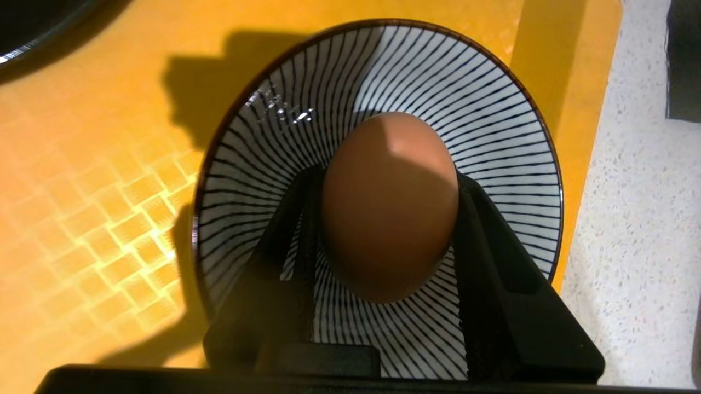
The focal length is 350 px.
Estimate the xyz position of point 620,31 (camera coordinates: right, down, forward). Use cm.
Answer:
(16.5, -10.1, 21.3)

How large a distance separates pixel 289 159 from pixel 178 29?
0.209 feet

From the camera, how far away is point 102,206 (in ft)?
0.41

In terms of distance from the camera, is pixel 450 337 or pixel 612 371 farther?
pixel 612 371

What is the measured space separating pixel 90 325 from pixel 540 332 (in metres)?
0.14

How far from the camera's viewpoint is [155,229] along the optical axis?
0.13 meters

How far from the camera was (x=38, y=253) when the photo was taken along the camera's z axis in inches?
4.72

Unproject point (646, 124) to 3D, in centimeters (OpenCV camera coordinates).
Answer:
(19.2, -4.7, 22.6)

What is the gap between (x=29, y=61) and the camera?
0.379 ft

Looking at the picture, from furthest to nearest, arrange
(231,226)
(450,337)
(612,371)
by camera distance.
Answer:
1. (612,371)
2. (450,337)
3. (231,226)

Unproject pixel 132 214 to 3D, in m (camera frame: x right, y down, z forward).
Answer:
(-0.080, 0.007, 0.129)

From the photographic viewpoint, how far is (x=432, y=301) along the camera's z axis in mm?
144

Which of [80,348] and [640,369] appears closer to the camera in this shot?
[80,348]

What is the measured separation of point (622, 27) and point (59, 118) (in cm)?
29.2

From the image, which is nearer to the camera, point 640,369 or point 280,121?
point 280,121

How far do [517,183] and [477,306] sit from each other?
0.204ft

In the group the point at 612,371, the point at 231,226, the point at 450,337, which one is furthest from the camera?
the point at 612,371

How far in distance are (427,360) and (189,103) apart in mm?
134

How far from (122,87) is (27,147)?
0.117ft

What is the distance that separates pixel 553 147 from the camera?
12.1 cm

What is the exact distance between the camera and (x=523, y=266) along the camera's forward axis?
86mm

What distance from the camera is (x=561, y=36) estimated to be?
0.546 ft

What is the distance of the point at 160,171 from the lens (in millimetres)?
132
